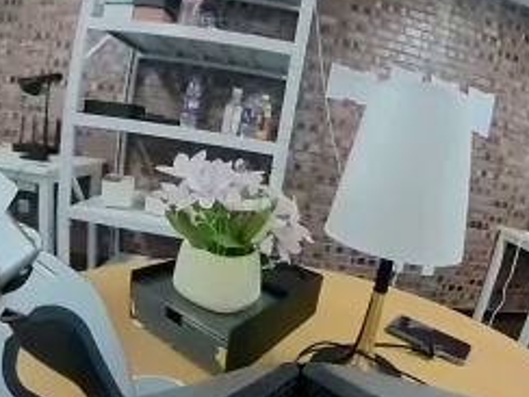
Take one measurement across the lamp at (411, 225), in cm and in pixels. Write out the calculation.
Actual size ≈ 13.4 cm
Edge pixels: (328, 216), (462, 231)
Size in the image = √((462 − 328)² + (231 − 216)²) = 135 px
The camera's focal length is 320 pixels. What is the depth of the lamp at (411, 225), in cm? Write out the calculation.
Distance = focal length × actual size / size in the image = 320 × 13.4 / 135 = 31.8 cm
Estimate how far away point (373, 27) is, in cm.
182.3
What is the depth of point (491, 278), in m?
2.17
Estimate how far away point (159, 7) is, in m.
1.17
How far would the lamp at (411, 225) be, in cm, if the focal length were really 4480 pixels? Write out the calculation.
Distance = focal length × actual size / size in the image = 4480 × 13.4 / 135 = 444.7 cm
